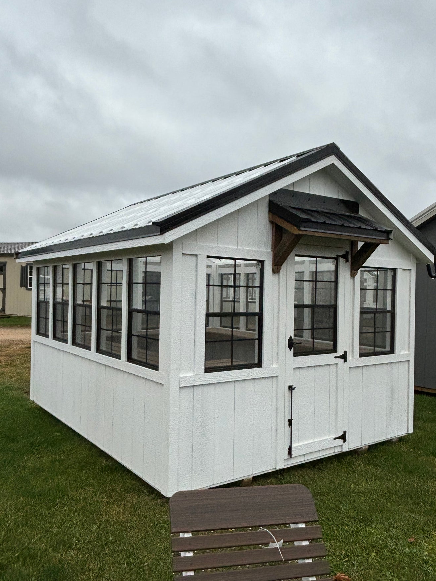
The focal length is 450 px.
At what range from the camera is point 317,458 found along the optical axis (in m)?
4.98

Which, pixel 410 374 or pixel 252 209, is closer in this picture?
pixel 252 209

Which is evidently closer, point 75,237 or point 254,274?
point 254,274

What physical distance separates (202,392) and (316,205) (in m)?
2.37

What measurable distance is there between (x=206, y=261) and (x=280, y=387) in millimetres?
1513

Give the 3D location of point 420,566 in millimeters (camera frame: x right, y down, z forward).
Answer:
(1409, 1925, 3179)

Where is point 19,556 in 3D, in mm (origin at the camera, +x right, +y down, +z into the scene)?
(-1411, 1886, 3217)

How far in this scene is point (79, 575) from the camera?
118 inches

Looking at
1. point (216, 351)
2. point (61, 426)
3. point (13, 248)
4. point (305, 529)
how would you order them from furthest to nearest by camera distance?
point (13, 248) → point (61, 426) → point (216, 351) → point (305, 529)

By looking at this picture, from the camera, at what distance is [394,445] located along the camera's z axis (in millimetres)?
5731

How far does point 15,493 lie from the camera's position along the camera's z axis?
4226mm

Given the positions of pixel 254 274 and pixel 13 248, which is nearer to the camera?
pixel 254 274

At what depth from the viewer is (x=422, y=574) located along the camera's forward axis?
3.09 m

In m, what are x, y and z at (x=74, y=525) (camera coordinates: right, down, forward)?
(-1.15, 1.89, 3.65)

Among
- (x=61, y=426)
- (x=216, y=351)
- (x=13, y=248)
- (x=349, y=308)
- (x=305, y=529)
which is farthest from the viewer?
(x=13, y=248)

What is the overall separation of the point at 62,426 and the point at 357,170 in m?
5.12

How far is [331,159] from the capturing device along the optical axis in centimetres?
483

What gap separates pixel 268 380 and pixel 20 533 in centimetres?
249

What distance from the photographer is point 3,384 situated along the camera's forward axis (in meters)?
9.04

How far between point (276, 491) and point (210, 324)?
7.16ft

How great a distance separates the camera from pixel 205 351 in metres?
4.21

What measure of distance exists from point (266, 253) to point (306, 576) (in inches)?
117

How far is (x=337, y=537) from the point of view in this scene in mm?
3514
